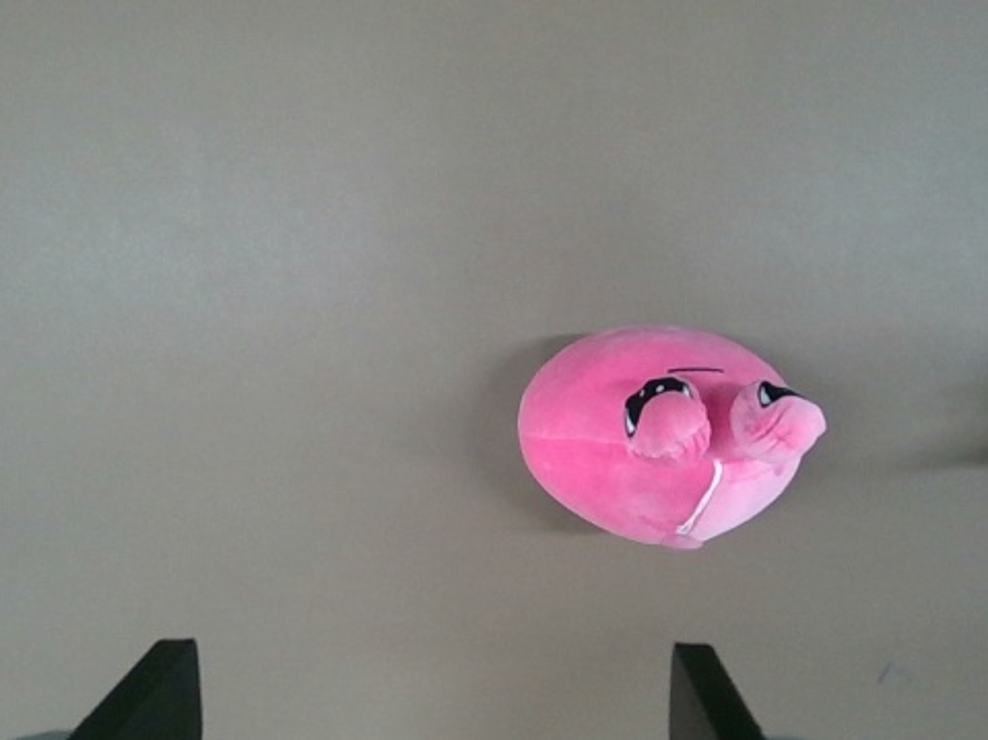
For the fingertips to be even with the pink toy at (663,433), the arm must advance 26.9 cm.
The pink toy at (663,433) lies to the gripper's right.
